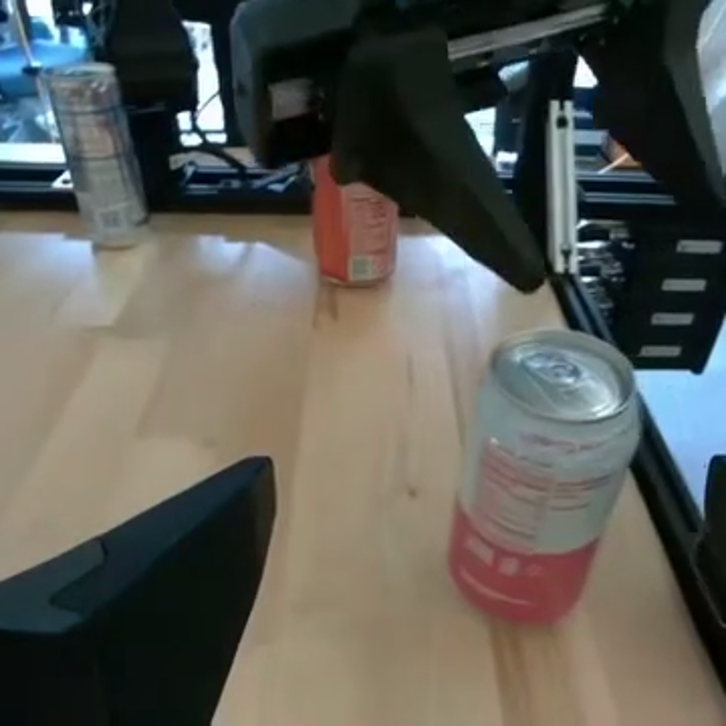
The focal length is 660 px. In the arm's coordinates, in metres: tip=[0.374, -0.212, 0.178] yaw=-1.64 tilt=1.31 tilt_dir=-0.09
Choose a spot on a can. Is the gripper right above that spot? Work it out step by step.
Can: at (547, 485)
Spot straight below the gripper: below the image
Error right in the image ≈ 0.040 m
Error up in the image ≈ 0.086 m
Image right, in the arm's axes = (cos(yaw), sin(yaw)) = (cos(-1.64), sin(-1.64)) = (-0.069, -0.998)
Image up, in the arm's axes = (-sin(yaw), cos(yaw)) = (0.998, -0.069)
Move = error right × image right + error up × image up = 0.040 × (-0.069, -0.998) + 0.086 × (0.998, -0.069) = (0.083, -0.046) m
Target = tip + move = (0.374, -0.212) + (0.083, -0.046) = (0.457, -0.258) m
Distance to move = √(0.083² + (-0.046)²) = 0.095 m
Lined up (within 0.02 m)? 0.095 ≥ 0.02, so no
